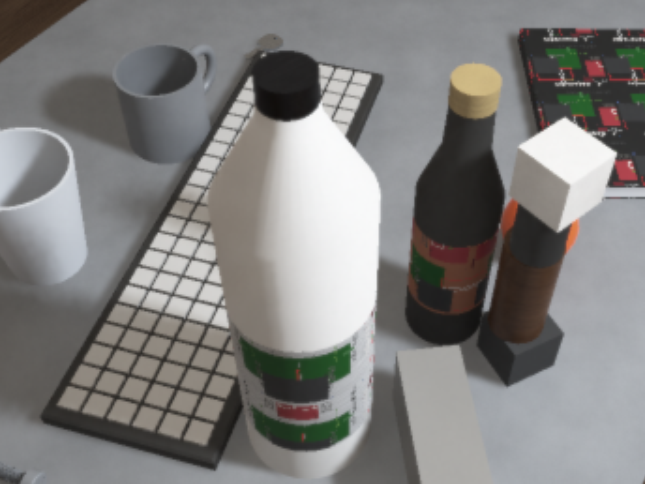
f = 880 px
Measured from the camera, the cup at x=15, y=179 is 710 millimeters away.
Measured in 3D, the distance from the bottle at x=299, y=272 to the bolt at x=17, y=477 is 286 millimeters.
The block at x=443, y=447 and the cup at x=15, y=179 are 400 millimeters apart.
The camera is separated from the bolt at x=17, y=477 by 590 millimeters.
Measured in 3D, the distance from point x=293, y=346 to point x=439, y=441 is 134 millimeters.
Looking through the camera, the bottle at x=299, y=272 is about 429 millimeters away.
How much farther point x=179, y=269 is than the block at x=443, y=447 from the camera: 156 millimeters.
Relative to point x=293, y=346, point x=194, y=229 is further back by 251 millimeters.
